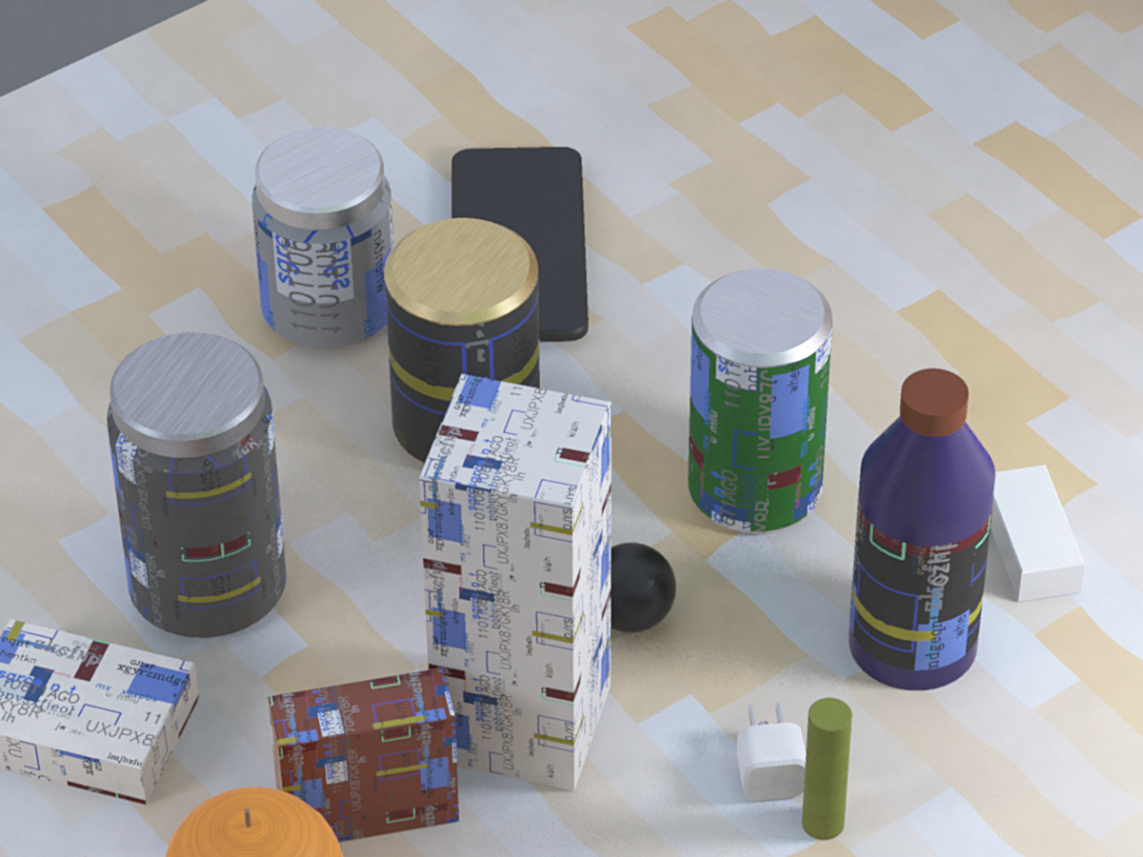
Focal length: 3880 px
What's the 3D distance the box seen at (x=520, y=575) to the point at (x=858, y=556) (metres)? Just the number.

0.19

From the camera, how far is the ball seen at (x=639, y=587) (metres)? Just the number.

1.81

Not the pixel distance, the real one: how far is the jar seen at (x=196, y=485) from the can seen at (x=758, y=399) (metres)? Just the number.

0.27

How far is the ball seen at (x=639, y=587) away from the point at (x=693, y=468) (metres)? Just the number.

0.09

Let me know the depth of the jar seen at (x=196, y=485). Measure in metres. Just the number.

1.76

Check whether the distance from the camera to the box seen at (x=520, y=575) exceeds 1m. Write 1 for yes and 0 for no.

1

